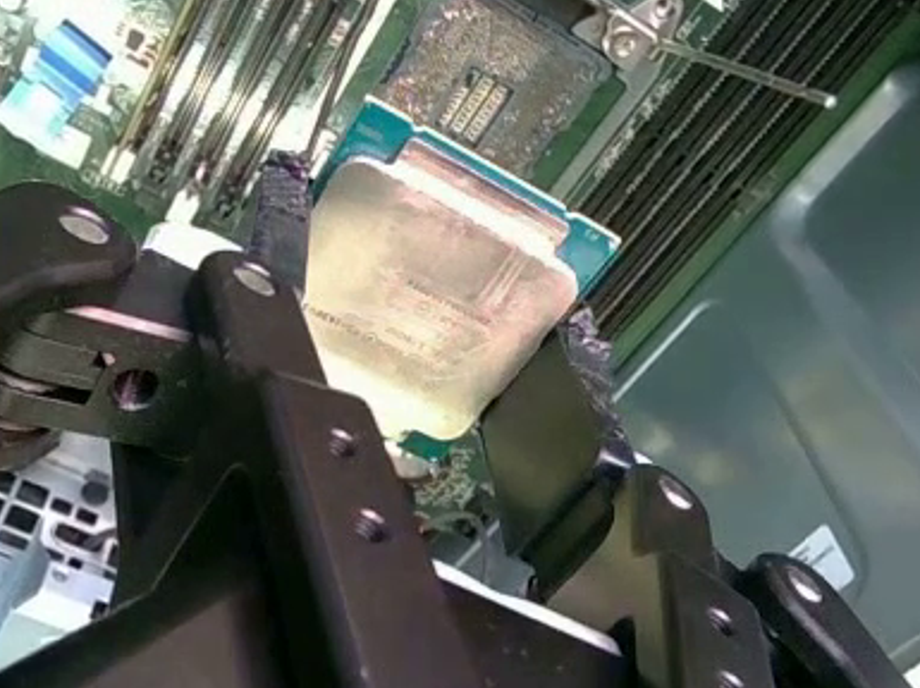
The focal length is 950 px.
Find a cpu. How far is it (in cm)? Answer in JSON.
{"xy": [448, 275], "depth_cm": 14.2}
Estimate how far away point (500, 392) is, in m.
0.156
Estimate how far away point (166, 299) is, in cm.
10.9
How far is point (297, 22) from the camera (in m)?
0.247
